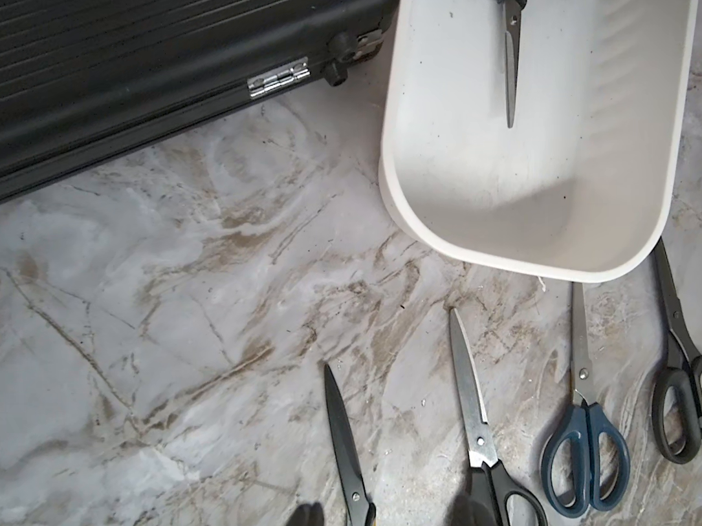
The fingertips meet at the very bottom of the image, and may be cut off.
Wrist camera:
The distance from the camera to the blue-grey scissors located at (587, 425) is 291 millimeters.
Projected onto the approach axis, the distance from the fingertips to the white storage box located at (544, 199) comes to 215 millimeters.
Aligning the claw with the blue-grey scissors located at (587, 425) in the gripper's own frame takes 130 millimeters right and 129 millimeters down.
